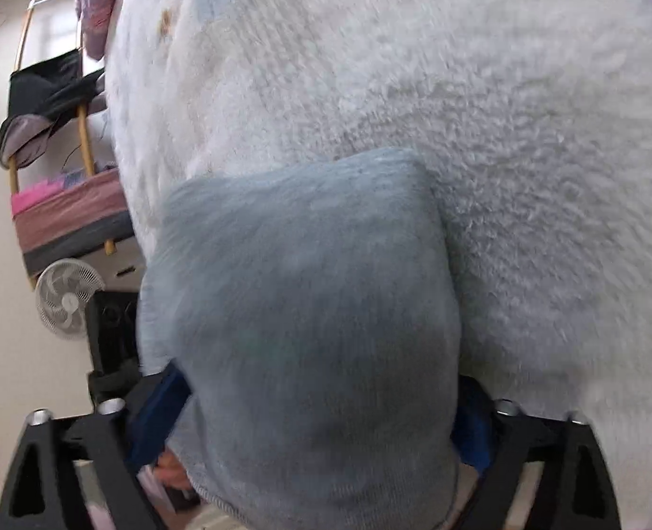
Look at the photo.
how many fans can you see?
just one

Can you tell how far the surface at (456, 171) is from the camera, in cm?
8.1 centimeters.

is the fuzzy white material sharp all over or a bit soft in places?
a bit soft in places

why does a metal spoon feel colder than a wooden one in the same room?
metal conducts heat away from your hand faster than wood does.

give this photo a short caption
folded fabric between two gripper jaws

